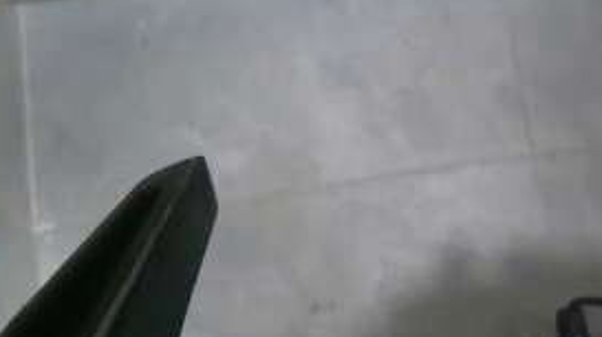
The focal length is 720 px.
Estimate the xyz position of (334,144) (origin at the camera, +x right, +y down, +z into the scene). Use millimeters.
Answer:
(38, -27, 805)

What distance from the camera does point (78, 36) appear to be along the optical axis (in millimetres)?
863

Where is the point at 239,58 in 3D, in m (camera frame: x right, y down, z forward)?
(-0.066, -0.123, 0.839)

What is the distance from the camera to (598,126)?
0.763m

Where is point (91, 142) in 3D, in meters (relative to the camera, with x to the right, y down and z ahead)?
(-0.224, -0.028, 0.839)

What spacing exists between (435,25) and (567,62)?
157mm

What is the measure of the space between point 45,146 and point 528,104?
0.532m

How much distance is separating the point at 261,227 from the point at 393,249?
0.145m

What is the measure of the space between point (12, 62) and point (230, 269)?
32.4 centimetres

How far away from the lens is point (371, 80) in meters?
0.815

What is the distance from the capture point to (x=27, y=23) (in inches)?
34.26

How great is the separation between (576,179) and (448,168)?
142 millimetres

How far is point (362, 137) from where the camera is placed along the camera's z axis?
80.2 cm

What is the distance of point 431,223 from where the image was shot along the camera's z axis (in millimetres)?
767

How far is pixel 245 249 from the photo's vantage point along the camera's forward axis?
790 millimetres

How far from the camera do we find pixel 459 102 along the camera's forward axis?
2.607ft

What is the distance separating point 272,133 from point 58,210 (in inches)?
9.52

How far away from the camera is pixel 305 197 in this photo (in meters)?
0.795
